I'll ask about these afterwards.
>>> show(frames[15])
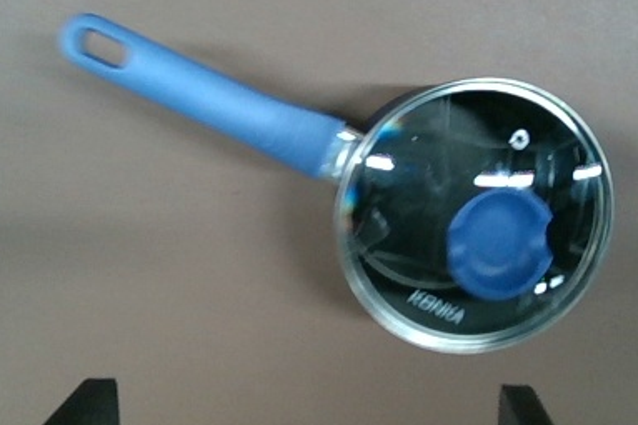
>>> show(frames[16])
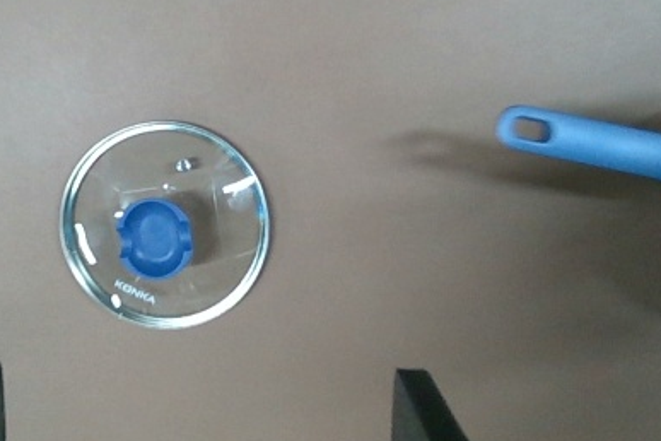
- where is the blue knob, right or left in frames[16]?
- Left.
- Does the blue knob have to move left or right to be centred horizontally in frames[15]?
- Left.
